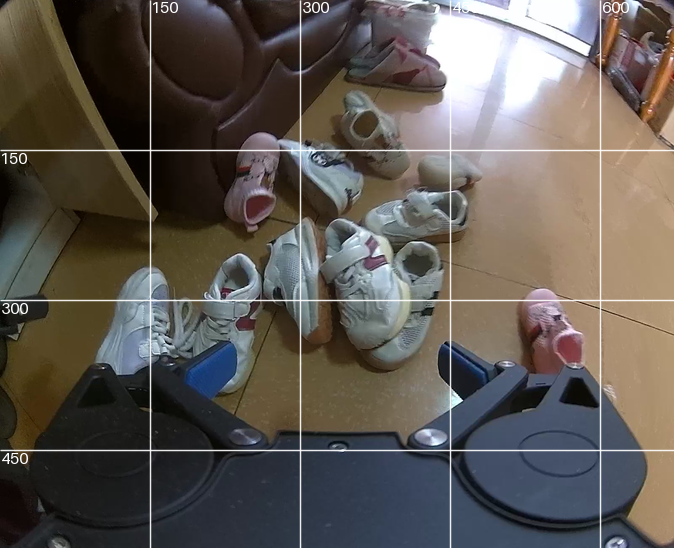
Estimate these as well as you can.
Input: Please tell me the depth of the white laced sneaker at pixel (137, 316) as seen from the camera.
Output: 319mm or so.
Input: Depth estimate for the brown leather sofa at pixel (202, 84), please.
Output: 306mm.
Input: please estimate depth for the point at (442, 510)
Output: It's 38mm away.
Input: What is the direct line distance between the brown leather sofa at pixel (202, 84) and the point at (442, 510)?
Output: That's roughly 422mm.
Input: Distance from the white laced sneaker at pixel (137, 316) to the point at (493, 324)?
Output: About 457mm.
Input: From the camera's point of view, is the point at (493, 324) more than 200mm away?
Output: Yes.
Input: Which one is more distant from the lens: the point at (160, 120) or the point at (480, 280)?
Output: The point at (480, 280) is the more distant one.
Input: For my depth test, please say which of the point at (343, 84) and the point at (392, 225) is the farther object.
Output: The point at (343, 84) is the more distant one.
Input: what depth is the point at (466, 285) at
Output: Around 415mm.
